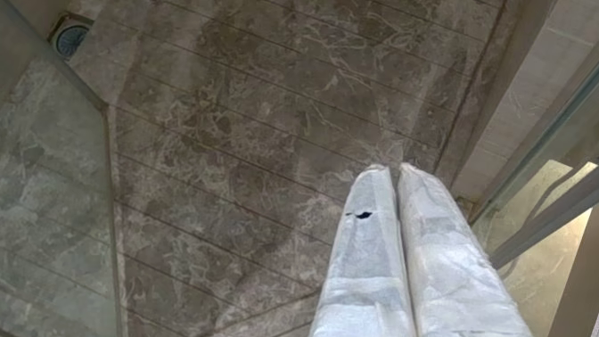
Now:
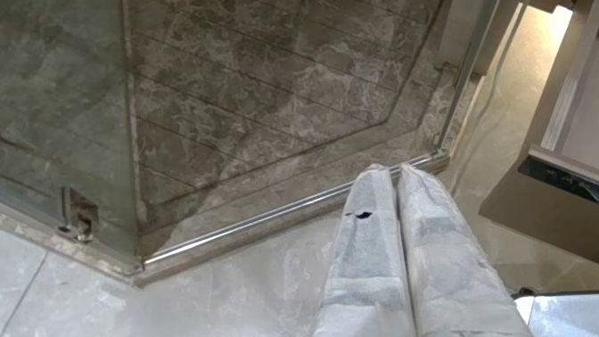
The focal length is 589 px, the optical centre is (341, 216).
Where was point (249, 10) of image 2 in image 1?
[245, 131]
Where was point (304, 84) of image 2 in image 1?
[306, 218]
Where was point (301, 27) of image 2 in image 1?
[302, 151]
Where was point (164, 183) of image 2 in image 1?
[154, 332]
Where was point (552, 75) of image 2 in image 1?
[579, 272]
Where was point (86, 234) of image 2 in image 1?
out of view
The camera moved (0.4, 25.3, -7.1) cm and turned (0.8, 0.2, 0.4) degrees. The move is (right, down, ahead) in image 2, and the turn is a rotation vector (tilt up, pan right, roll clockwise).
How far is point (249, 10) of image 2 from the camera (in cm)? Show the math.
In image 1: (245, 131)
Lens distortion: small
Without the rotation = (245, 131) rotated by (-0.8, -0.2, -0.4) degrees = (243, 140)
Disparity in y = 140 - 10 = 130 px
Pixels from centre = 140 - 216 = -76 px
Depth = (focal length · move down - pixels from centre · move ahead) / disparity = (589 · 25.3 - (-76) · (-7.1)) / 130 = (14901.7 - 539.6) / 130 = 14362.1 / 130 = 110.5 cm
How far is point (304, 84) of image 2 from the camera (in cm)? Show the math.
In image 1: (306, 218)
Lens distortion: small
Without the rotation = (306, 218) rotated by (-0.8, -0.2, -0.4) degrees = (304, 226)
Disparity in y = 226 - 84 = 142 px
Pixels from centre = 226 - 216 = 10 px
Depth = (focal length · move down - pixels from centre · move ahead) / disparity = (589 · 25.3 - 10 · (-7.1)) / 142 = (14901.7 - (-71)) / 142 = 14972.7 / 142 = 105.4 cm
